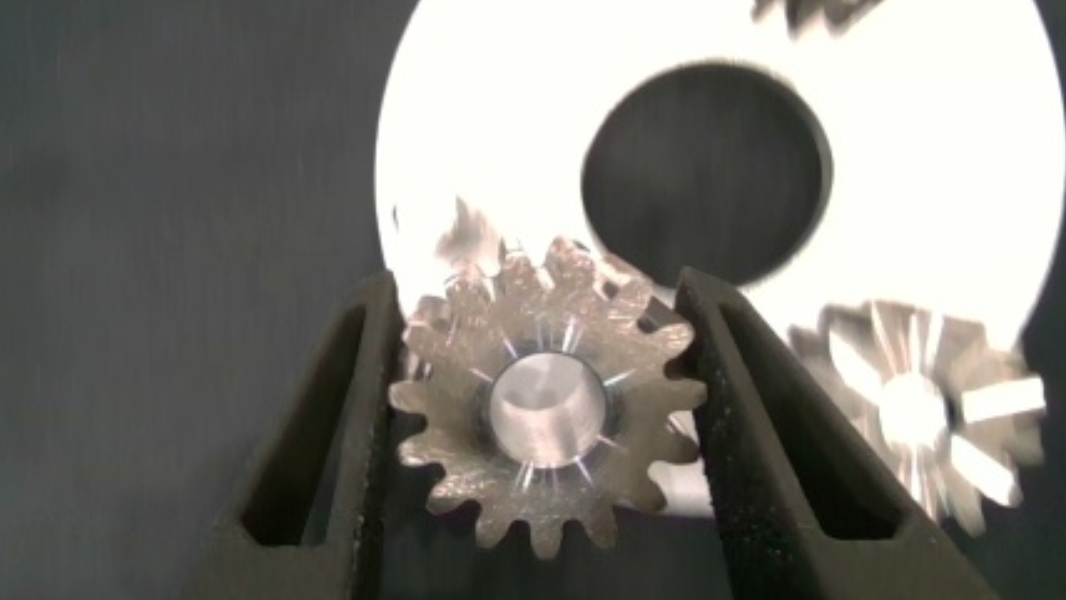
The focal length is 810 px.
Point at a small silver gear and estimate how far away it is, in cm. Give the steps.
Location: (937, 394)
Edge pixels: (867, 306), (1019, 490)
Apparent size = sqrt((1019 - 867)^2 + (490 - 306)^2) = 239 px
Physical size: about 4.1 cm
Depth = focal length * physical size / apparent size = 810 * 4.1 / 239 = 13.9 cm
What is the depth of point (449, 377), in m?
0.10
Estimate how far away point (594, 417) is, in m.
0.10
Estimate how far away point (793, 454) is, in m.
0.10
